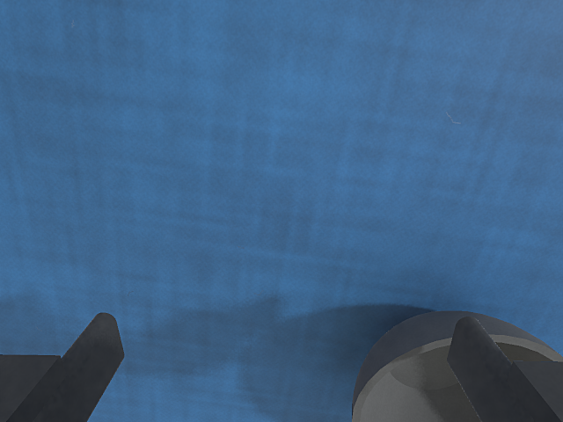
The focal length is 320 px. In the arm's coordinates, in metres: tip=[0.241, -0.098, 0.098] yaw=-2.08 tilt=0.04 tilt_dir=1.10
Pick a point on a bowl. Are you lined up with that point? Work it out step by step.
Bowl: pixel (429, 372)
Going straight down, the gripper lands at: (288, 263)
Error right in the image ≈ 0.065 m
Error up in the image ≈ -0.053 m
Image right, in the arm's axes = (cos(yaw), sin(yaw)) = (cos(-2.08), sin(-2.08)) = (-0.487, -0.873)
Image up, in the arm's axes = (-sin(yaw), cos(yaw)) = (0.873, -0.487)
Move = error right × image right + error up × image up = 0.065 × (-0.487, -0.873) + (-0.053) × (0.873, -0.487) = (-0.078, -0.031) m
New position = tip + move = (0.241, -0.098) + (-0.078, -0.031) = (0.163, -0.129) m
Length of the move = √((-0.078)² + (-0.031)²) = 0.084 m
Lined up (within 0.02 m)? 0.084 ≥ 0.02, so no
